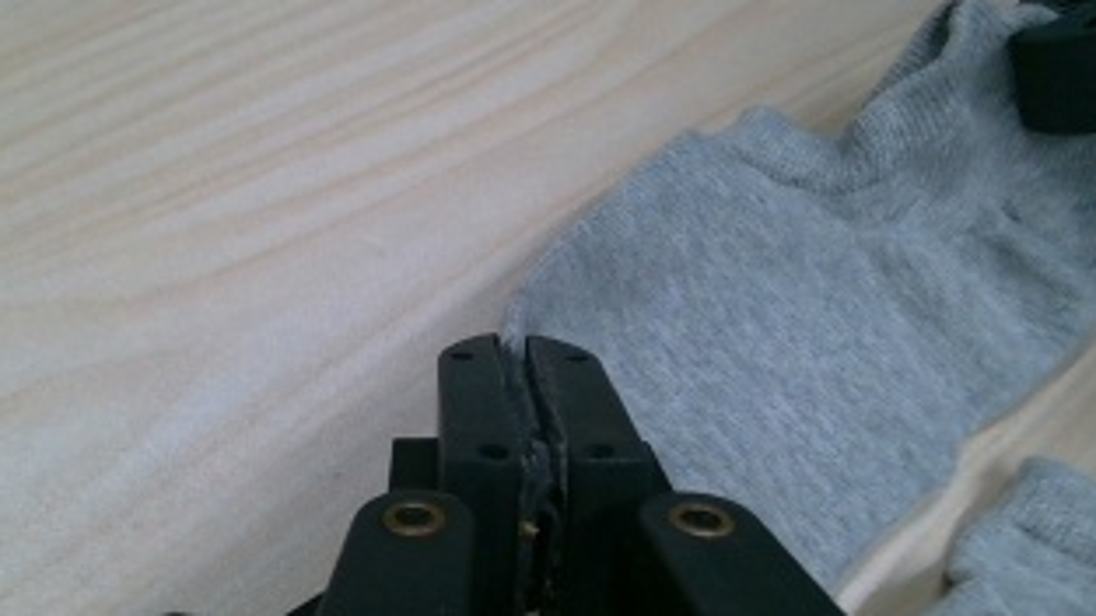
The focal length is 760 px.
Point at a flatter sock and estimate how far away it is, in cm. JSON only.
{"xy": [828, 292], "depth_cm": 14.8}
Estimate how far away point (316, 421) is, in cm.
13.2
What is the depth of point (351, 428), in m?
0.13
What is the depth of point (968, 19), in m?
0.15
